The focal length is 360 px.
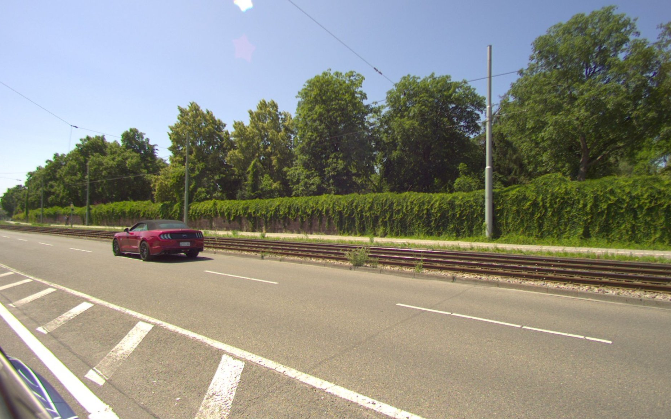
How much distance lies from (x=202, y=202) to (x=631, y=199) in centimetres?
3655

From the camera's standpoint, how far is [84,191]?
2614 inches

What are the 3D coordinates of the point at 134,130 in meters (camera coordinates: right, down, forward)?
(-39.13, -15.01, 68.90)

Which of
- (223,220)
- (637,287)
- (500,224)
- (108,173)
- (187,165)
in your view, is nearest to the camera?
(637,287)

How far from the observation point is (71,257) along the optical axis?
1341cm

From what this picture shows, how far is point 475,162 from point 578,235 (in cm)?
1660

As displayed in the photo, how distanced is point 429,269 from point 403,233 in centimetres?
1250

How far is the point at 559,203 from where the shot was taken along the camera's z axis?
17847 millimetres

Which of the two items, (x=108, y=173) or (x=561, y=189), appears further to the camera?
(x=108, y=173)

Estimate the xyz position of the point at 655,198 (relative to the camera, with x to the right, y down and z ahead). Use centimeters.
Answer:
(1361, -45, 1567)

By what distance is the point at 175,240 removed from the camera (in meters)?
10.8

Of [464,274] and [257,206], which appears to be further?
[257,206]

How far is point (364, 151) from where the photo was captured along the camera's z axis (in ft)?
105

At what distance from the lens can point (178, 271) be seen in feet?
32.8

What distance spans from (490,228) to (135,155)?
206 ft

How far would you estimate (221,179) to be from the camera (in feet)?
137

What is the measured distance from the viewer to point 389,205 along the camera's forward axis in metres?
23.6

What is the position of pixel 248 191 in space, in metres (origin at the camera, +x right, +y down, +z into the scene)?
(-8.69, -1.70, 35.63)

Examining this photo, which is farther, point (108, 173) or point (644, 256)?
point (108, 173)

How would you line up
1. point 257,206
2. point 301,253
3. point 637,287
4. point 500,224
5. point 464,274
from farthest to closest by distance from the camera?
point 257,206 → point 500,224 → point 301,253 → point 464,274 → point 637,287

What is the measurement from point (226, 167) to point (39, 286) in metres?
38.8

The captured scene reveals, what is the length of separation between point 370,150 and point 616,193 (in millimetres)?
17940

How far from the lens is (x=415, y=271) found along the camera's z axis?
31.9 ft
